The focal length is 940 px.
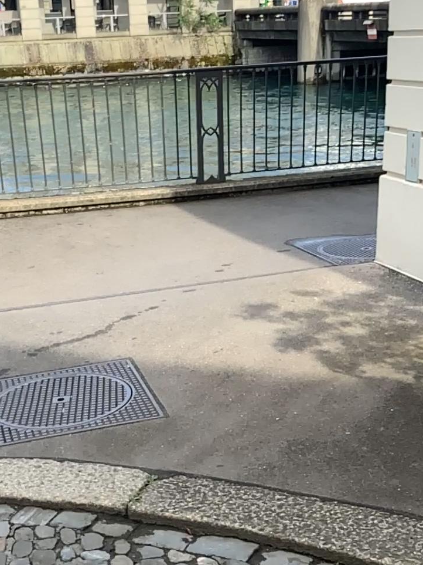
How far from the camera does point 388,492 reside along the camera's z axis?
3244 millimetres

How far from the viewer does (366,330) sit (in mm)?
4964

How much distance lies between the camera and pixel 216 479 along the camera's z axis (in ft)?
11.3

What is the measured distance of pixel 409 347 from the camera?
15.3 ft

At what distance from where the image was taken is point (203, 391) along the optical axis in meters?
4.24

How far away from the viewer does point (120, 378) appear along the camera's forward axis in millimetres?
4470

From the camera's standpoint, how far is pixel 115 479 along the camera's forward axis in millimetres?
3499

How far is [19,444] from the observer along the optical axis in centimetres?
386
